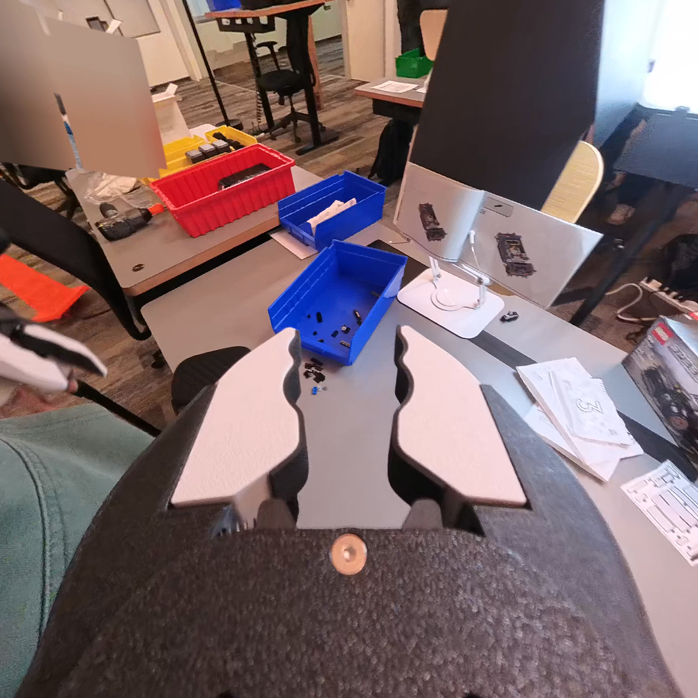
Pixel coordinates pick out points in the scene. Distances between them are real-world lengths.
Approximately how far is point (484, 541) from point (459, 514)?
1.2 centimetres

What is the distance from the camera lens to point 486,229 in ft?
1.695

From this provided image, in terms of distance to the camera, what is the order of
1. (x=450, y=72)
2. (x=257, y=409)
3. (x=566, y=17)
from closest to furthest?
(x=257, y=409)
(x=566, y=17)
(x=450, y=72)

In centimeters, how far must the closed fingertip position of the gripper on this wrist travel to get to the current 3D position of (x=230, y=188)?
96.2

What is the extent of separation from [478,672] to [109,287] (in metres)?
1.363

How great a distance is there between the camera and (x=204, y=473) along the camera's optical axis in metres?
0.067

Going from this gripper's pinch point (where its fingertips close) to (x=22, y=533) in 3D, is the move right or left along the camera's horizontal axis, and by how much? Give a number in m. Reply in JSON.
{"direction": "left", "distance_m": 0.248}

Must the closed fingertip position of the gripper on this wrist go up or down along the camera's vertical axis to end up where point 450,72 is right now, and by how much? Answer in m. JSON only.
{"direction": "up", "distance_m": 0.449}

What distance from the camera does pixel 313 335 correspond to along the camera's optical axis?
0.714 meters

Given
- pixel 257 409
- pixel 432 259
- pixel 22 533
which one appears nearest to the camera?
pixel 257 409

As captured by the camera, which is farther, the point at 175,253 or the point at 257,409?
the point at 175,253

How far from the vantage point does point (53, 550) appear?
0.234 meters

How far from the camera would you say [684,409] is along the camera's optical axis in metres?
0.464

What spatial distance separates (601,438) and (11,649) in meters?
0.707

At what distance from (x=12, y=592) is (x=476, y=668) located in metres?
0.322

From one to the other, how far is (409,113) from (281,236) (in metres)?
1.604

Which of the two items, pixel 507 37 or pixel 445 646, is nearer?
pixel 445 646

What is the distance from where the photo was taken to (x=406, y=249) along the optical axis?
2.917ft

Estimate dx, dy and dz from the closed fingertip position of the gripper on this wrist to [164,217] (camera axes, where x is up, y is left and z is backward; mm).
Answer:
(458, 654, -897)

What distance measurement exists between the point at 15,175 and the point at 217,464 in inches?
154.05

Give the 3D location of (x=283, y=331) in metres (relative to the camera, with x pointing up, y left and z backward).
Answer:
(0.007, 0.027, -0.121)

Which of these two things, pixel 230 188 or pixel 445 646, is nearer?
pixel 445 646

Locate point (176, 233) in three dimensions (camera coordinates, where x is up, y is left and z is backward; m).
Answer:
(0.379, 0.564, -0.960)

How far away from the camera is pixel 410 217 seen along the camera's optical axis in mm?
617

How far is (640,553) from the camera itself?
1.347 ft

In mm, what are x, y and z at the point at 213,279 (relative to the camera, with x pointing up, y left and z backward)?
(214, 415, -896)

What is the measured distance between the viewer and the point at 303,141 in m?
3.512
